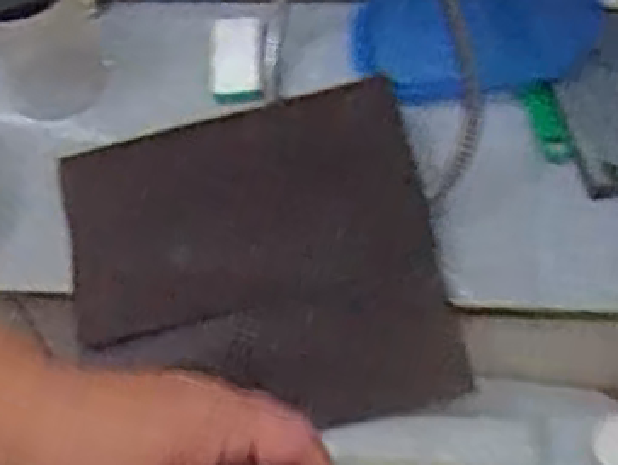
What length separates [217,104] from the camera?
0.827 m

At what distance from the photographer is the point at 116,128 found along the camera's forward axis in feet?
2.718

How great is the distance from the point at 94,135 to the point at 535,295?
367 millimetres

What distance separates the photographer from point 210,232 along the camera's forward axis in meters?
0.771

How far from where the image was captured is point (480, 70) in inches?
31.37

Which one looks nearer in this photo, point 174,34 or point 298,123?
point 298,123

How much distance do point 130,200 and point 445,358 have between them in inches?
10.42

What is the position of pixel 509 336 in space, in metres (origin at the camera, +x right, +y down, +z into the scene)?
(0.146, 0.076, 0.741)

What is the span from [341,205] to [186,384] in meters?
0.329

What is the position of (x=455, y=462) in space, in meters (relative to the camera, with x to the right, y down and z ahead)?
(0.097, 0.152, 0.684)

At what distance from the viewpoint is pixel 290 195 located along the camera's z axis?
0.757m

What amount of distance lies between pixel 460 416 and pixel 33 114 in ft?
1.400

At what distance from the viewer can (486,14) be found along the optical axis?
2.676 ft

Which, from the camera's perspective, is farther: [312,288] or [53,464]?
[312,288]

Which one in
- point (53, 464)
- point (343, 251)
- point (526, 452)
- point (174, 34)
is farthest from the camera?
point (174, 34)

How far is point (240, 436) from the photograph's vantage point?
0.430 m

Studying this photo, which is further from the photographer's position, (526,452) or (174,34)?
(174,34)

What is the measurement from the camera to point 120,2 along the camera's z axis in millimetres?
877

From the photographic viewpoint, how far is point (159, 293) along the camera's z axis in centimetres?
77.6

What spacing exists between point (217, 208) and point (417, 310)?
0.548 ft

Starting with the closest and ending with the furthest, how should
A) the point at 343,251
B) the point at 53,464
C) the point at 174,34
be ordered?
the point at 53,464 → the point at 343,251 → the point at 174,34

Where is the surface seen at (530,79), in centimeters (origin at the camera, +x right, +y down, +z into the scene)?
(17.4, -12.1, 79.2)

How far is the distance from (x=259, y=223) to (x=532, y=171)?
0.711ft
